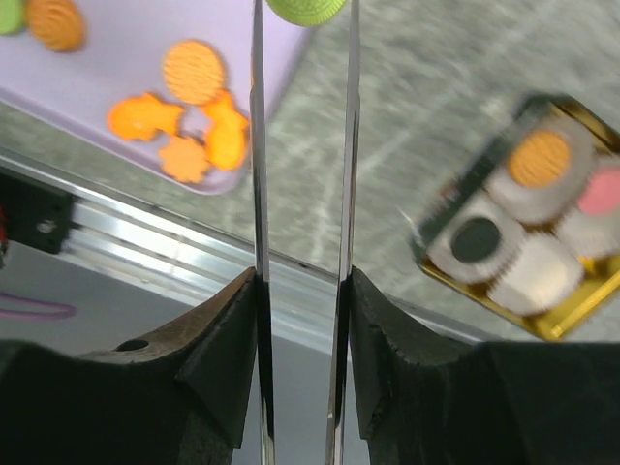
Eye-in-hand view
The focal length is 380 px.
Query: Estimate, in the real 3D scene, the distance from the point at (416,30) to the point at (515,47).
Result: About 0.081m, straight-line.
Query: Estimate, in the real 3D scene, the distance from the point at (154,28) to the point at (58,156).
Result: About 0.150m, straight-line.
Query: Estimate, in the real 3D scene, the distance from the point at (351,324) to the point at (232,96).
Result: About 0.247m, straight-line.
